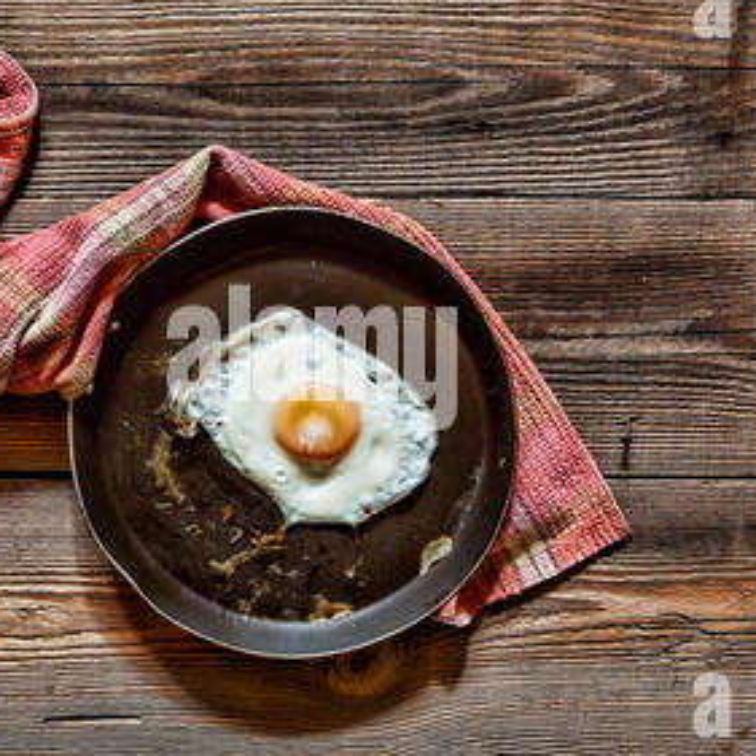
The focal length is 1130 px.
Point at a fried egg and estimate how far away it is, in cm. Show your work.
Location: (308, 418)
Endpoints: (200, 364), (423, 477)
Size in pixels = √((423 - 200)² + (477 - 364)²) = 250 px
True size ≈ 12.3 cm
Depth = focal length × true size / size in pixels = 1130 × 12.3 / 250 = 55.6 cm
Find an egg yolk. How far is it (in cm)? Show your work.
Location: (316, 426)
Endpoints: (275, 423), (356, 426)
Size in pixels = √((356 - 275)² + (426 - 423)²) = 81 px
True size ≈ 3.9 cm
Depth = focal length × true size / size in pixels = 1130 × 3.9 / 81 = 54.4 cm
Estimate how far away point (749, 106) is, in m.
0.587
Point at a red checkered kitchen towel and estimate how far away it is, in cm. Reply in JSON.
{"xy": [95, 254], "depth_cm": 54.6}
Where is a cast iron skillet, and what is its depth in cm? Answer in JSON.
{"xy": [230, 515], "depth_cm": 56.7}
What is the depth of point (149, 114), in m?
0.581
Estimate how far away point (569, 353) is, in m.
0.585
